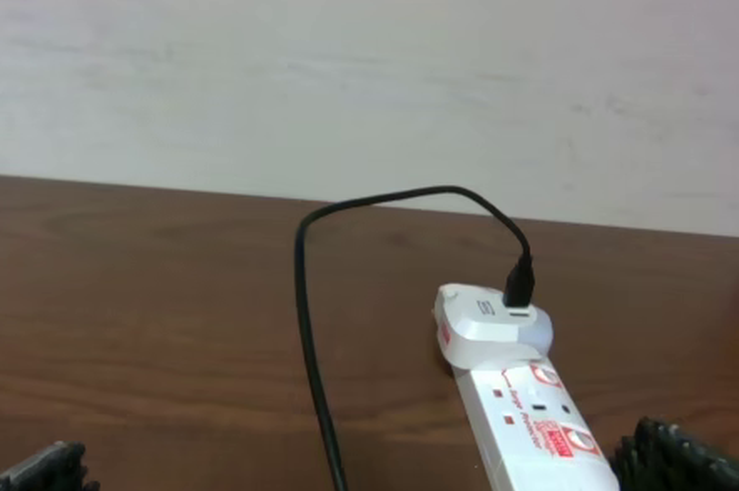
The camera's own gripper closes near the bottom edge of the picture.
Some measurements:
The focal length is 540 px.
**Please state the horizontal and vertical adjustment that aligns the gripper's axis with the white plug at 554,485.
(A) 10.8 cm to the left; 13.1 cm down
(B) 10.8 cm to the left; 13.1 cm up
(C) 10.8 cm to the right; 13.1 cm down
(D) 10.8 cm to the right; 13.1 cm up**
(C) 10.8 cm to the right; 13.1 cm down

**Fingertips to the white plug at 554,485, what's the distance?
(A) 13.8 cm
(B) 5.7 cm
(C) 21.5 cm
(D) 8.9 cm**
(C) 21.5 cm

